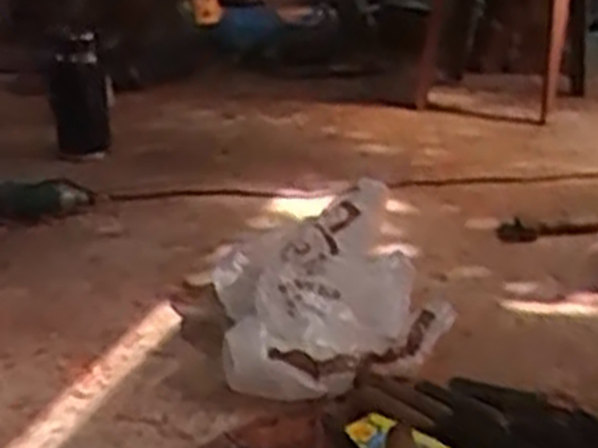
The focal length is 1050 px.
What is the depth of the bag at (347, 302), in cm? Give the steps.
Edge pixels: (222, 369), (413, 266)
Actual size: about 24.9 cm
Size in pixels = sqrt((413 - 222)^2 + (369 - 266)^2) = 217 px
Depth = focal length * actual size / size in pixels = 1050 * 24.9 / 217 = 120.5 cm
